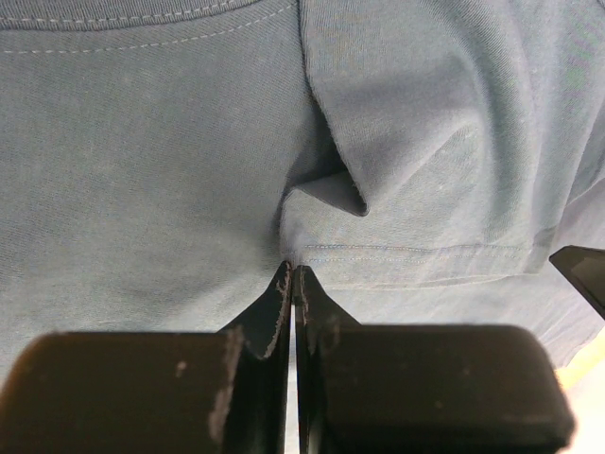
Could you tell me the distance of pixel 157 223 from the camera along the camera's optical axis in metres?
0.12

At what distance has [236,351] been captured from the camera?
3.7cm

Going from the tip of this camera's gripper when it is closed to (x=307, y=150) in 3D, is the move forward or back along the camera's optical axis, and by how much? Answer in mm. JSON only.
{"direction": "back", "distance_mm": 23}

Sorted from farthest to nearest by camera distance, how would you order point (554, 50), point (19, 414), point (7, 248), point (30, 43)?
point (554, 50)
point (7, 248)
point (30, 43)
point (19, 414)

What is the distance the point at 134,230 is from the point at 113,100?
4.0cm

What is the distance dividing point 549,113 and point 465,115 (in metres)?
0.07

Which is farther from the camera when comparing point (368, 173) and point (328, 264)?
point (328, 264)

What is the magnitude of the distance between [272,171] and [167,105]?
0.04 m

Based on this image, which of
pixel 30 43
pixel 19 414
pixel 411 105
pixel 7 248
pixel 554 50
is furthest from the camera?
pixel 554 50

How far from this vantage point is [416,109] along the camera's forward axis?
121 millimetres

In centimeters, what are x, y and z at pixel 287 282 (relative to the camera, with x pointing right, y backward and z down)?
(-0.5, -12.8, 1.8)

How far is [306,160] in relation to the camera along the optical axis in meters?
0.13

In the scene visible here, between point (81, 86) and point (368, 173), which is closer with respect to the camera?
point (81, 86)

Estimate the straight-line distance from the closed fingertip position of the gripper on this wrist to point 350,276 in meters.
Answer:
0.03

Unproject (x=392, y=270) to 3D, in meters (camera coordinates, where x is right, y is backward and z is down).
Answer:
(0.044, -0.183, 0.021)

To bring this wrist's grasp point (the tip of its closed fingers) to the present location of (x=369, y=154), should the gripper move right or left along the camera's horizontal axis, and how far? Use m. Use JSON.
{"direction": "right", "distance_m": 0.024}

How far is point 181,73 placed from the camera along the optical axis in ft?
0.32

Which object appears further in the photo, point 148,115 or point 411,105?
point 411,105

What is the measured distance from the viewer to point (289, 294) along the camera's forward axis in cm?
12.4

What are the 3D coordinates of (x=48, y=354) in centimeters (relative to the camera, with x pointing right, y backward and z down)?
(-2.2, -3.2, 1.1)

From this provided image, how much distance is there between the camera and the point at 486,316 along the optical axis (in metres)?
0.28

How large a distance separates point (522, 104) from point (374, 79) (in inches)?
2.73

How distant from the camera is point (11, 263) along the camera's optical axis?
0.10 meters

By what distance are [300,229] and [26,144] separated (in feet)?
0.29

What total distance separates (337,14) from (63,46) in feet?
0.23

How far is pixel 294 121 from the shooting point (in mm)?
118

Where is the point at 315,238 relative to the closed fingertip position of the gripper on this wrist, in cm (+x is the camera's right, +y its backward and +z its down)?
(0.8, 0.0, -1.4)
